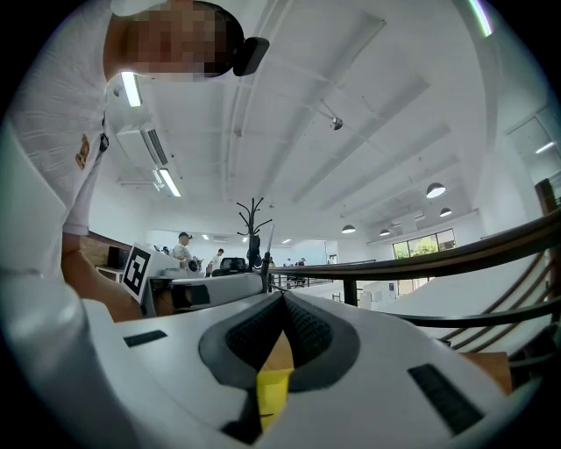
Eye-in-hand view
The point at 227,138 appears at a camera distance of 2.61 m.
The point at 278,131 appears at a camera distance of 2.81 m.
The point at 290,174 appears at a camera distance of 4.38 m.
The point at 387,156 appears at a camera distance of 3.24 m.
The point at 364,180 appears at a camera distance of 4.50 m.
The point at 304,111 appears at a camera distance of 2.35 m.
